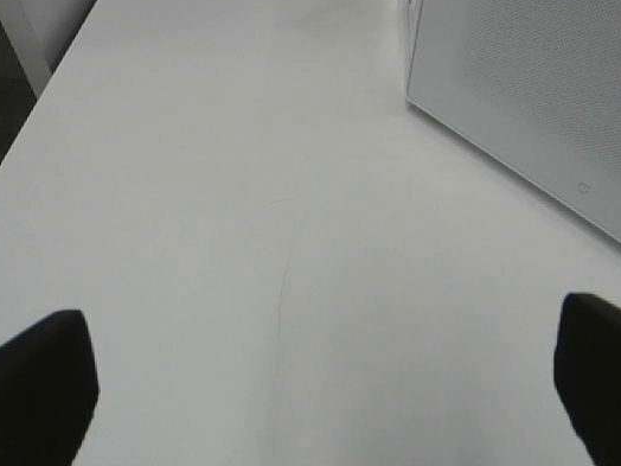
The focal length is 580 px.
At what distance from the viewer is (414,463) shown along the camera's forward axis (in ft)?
1.16

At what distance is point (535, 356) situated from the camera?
394 millimetres

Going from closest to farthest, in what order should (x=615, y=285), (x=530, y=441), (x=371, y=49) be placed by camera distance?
1. (x=530, y=441)
2. (x=615, y=285)
3. (x=371, y=49)

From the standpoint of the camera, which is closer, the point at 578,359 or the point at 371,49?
the point at 578,359

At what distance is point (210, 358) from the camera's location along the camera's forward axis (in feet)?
1.30

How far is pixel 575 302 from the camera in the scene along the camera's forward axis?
0.370 feet

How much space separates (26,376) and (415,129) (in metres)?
0.47

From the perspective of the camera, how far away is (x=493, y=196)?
48.0cm

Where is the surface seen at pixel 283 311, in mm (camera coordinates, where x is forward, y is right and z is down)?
(417, -19, 55)

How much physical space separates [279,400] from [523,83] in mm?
267

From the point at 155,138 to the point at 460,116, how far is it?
0.27m

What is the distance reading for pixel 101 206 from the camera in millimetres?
476

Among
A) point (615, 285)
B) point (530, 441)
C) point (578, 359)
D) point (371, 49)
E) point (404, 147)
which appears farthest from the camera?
point (371, 49)

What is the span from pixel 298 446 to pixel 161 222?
0.673 feet

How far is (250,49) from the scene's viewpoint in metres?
0.60

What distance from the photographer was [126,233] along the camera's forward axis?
46.0 centimetres

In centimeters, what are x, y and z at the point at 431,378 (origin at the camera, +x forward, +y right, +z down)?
(38.5, 8.0, 9.5)

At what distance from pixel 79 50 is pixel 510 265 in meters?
0.47

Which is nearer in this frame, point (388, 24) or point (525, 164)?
point (525, 164)

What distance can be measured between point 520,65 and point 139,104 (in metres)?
0.34

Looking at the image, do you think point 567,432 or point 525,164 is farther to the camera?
point 525,164

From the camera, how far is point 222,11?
25.48 inches

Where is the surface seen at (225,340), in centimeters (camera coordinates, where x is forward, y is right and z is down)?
(40.3, -5.7, 7.3)
